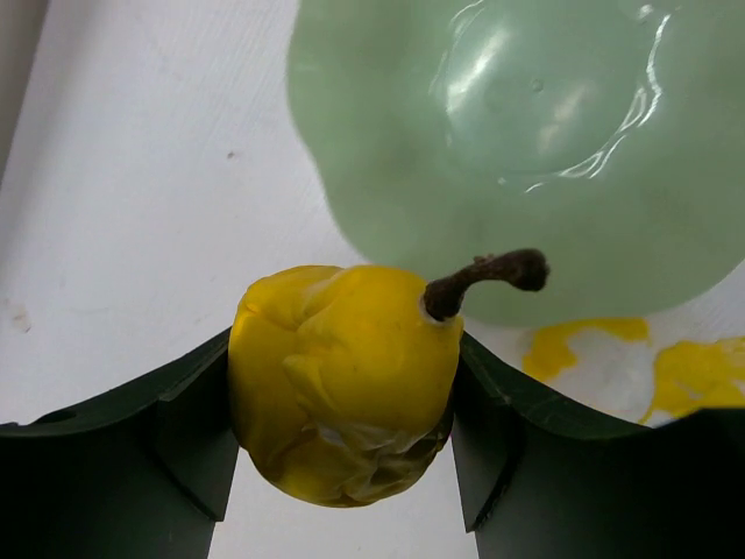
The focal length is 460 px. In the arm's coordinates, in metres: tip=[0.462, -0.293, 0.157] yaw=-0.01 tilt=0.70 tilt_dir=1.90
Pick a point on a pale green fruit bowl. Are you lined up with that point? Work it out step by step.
Pale green fruit bowl: pixel (570, 128)
Where the gripper would land if lowered straight down: (347, 335)
Offset right in the image ≈ 0.078 m
Offset up in the image ≈ 0.075 m
Image right, in the arm's axes = (cos(yaw), sin(yaw)) = (cos(-0.01), sin(-0.01)) = (1.000, -0.010)
Image up, in the arm's axes = (-sin(yaw), cos(yaw)) = (0.010, 1.000)
Move = offset right · image right + offset up · image up = 0.078 · (1.000, -0.010) + 0.075 · (0.010, 1.000) = (0.079, 0.074) m
New position = tip + move = (0.462, -0.293) + (0.079, 0.074) = (0.541, -0.219) m
Distance to move = √(0.079² + 0.074²) = 0.108 m
Lined up (within 0.02 m)? 0.108 ≥ 0.02, so no
